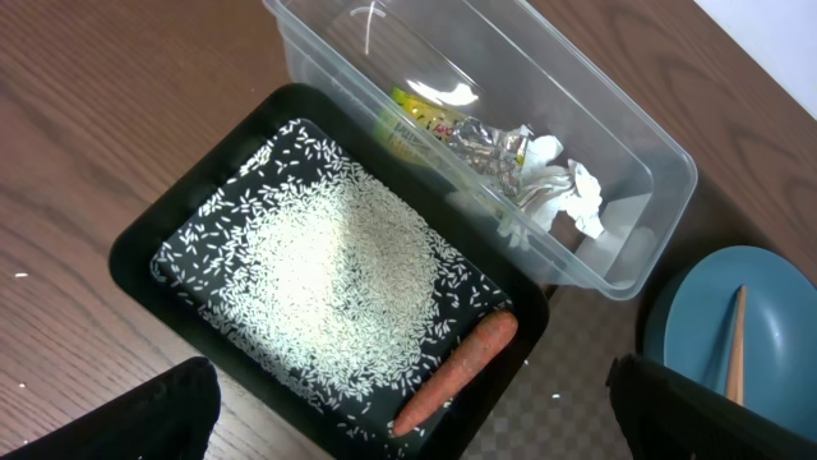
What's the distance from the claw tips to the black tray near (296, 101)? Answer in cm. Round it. Around 28 cm
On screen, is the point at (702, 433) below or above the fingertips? Below
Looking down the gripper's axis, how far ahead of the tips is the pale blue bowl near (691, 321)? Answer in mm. Around 248 mm
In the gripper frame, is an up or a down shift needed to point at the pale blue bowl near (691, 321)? Down
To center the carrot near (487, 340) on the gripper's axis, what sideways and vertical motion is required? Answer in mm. 59 mm to the right and 145 mm down
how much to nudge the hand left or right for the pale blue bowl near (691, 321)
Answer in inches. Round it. 11 in to the right
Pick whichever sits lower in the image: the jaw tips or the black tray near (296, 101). The jaw tips
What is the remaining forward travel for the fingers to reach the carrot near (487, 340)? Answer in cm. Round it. Around 18 cm
